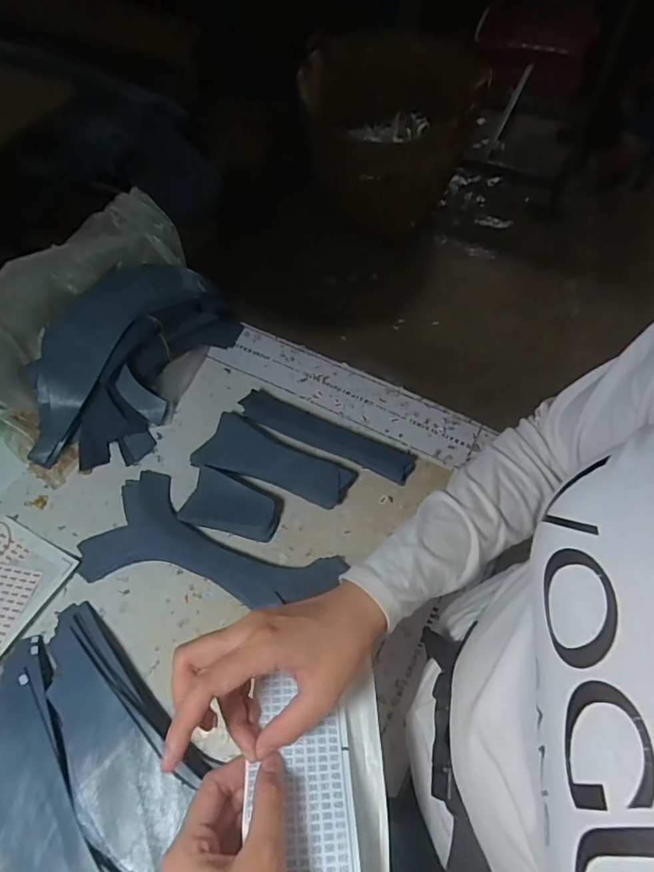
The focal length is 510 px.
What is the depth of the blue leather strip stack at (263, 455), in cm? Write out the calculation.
Opposite edges: (209, 439), (352, 485)
Actual size ≈ 16.2 cm
Apparent size = √((352 - 209)² + (485 - 439)²) = 150 px
Distance from the camera = focal length · actual size / apparent size = 510 · 16.2 / 150 = 55.1 cm
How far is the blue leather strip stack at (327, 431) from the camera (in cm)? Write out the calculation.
Opposite edges: (243, 400), (412, 471)
Actual size ≈ 20.7 cm
Apparent size = √((412 - 243)² + (471 - 400)²) = 183 px
Distance from the camera = focal length · actual size / apparent size = 510 · 20.7 / 183 = 57.7 cm
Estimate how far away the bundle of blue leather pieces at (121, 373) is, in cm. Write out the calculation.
Opposite edges: (192, 271), (42, 467)
Actual size ≈ 28.5 cm
Apparent size = √((192 - 42)² + (467 - 271)²) = 247 px
Distance from the camera = focal length · actual size / apparent size = 510 · 28.5 / 247 = 58.8 cm
